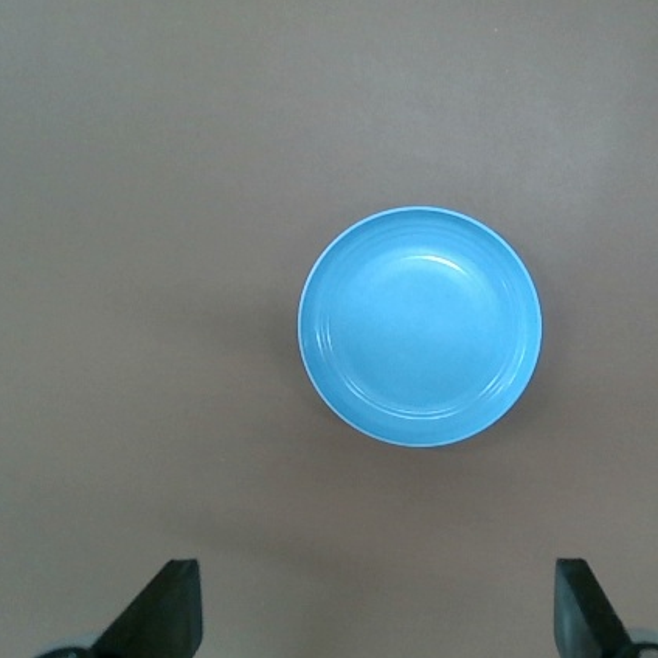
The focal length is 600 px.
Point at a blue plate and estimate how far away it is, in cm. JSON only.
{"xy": [421, 308], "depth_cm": 50.1}
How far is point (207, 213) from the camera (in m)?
0.50
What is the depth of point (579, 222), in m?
0.49
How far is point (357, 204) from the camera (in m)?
0.49
